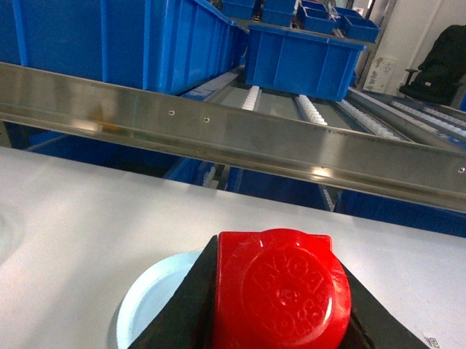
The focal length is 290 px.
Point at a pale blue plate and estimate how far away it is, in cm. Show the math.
Position in the image: (153, 298)
Opposite edges: (115, 336), (182, 253)
Apparent size = sqrt((182 - 115)^2 + (336 - 253)^2) = 107 px
Actual size ≈ 12.5 cm
Depth = focal length * actual size / apparent size = 290 * 12.5 / 107 = 33.9 cm
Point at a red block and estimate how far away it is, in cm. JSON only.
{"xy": [280, 294], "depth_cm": 6.4}
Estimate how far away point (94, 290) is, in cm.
35.8
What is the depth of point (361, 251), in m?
0.494
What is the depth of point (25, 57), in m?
0.457
